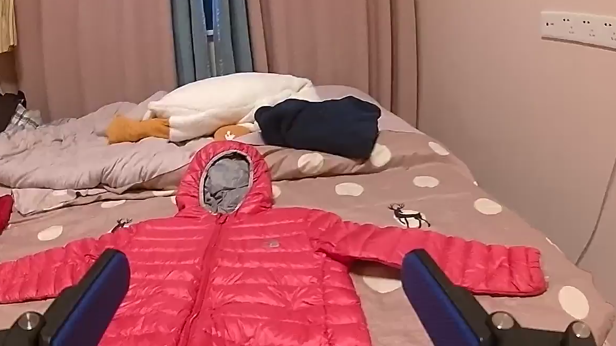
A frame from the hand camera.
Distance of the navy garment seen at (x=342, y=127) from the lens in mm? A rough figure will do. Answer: 844 millimetres
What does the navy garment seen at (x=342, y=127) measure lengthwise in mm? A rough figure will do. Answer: 336 millimetres
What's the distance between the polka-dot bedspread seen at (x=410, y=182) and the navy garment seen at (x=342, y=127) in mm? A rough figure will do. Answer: 230 millimetres
